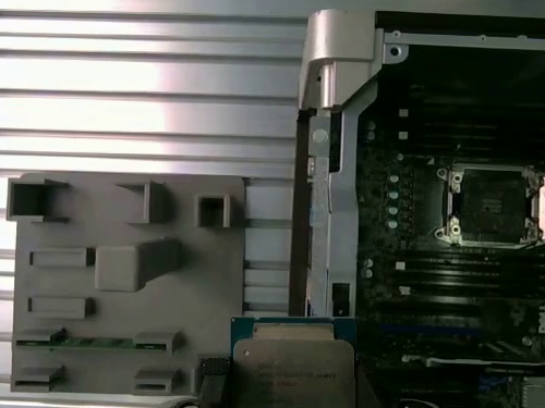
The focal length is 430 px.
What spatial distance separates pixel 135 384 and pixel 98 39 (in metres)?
0.333

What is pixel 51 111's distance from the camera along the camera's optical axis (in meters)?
0.422

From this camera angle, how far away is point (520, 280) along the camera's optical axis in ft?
1.278

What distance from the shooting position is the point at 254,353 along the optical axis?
15.0 centimetres

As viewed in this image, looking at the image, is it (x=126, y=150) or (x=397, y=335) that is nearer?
(x=397, y=335)

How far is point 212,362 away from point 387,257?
0.274 meters

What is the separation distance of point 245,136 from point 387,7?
189mm

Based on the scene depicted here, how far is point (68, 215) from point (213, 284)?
154 millimetres

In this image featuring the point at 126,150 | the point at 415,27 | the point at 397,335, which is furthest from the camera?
the point at 126,150

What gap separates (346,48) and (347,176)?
0.243 ft

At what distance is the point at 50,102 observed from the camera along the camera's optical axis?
16.64 inches

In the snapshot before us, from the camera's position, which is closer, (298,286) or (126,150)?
(298,286)

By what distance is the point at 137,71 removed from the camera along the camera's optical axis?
42.4 centimetres

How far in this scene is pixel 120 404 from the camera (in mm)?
410

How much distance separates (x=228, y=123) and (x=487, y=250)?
10.55 inches

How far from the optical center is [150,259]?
30.8 cm

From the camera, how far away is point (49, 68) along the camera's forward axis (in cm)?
42.5

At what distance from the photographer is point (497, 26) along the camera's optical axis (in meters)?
0.249

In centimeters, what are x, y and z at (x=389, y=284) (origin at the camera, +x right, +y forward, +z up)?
(10.5, 39.0, -7.3)

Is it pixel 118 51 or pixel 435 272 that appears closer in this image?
pixel 435 272

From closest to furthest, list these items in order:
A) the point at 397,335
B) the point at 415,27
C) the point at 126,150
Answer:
the point at 415,27
the point at 397,335
the point at 126,150

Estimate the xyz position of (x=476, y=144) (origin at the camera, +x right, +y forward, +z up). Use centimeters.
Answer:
(18.6, 39.4, 5.4)

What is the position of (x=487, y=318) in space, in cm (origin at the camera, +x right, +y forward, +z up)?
(19.5, 39.0, -10.4)
